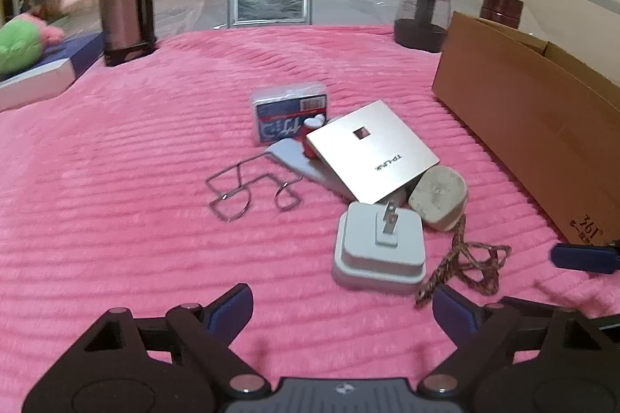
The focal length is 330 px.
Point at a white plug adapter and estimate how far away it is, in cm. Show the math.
Position in the image: (380, 248)
Edge pixels: (376, 290), (386, 207)
Span in the image = √((386 − 376)² + (290 − 207)²) = 84 px
Real span ≈ 5.7 cm
Depth = focal length × real span / span in the image = 330 × 5.7 / 84 = 22.4 cm
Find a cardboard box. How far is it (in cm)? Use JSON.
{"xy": [552, 127], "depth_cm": 26.1}
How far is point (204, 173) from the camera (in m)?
0.30
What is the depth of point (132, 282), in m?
0.20
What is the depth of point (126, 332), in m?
0.07
